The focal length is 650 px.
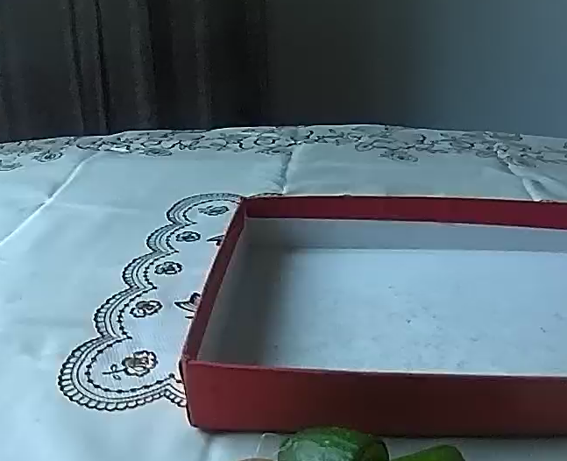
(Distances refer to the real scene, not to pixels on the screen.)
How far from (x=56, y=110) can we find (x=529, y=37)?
87.7cm

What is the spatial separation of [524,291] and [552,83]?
982 millimetres

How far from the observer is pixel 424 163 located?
0.605 metres

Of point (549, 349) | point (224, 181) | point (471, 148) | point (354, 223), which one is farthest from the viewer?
point (471, 148)

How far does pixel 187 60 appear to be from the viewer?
130.6 centimetres

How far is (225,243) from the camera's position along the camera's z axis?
1.180ft

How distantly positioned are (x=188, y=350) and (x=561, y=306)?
215mm

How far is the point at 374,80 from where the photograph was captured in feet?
4.431

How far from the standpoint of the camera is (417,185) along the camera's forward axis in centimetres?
54.5

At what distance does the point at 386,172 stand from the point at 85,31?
2.087 feet

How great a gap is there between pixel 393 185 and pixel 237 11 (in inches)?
38.24

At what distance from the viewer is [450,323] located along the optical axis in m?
0.331

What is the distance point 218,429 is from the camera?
0.258 m

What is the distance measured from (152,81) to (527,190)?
769 mm

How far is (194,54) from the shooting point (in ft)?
4.285

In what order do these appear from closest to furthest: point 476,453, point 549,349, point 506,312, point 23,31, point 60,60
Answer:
1. point 476,453
2. point 549,349
3. point 506,312
4. point 23,31
5. point 60,60

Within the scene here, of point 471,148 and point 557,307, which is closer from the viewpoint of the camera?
point 557,307

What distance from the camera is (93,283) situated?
391 mm

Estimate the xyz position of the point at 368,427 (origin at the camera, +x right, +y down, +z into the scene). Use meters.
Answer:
(0.034, 0.077, 0.248)

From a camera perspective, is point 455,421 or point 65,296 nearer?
point 455,421

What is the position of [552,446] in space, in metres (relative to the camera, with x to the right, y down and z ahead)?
(0.111, 0.086, 0.241)

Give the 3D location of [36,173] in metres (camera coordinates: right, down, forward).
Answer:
(-0.239, -0.061, 0.604)

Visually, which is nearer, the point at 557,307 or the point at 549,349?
the point at 549,349
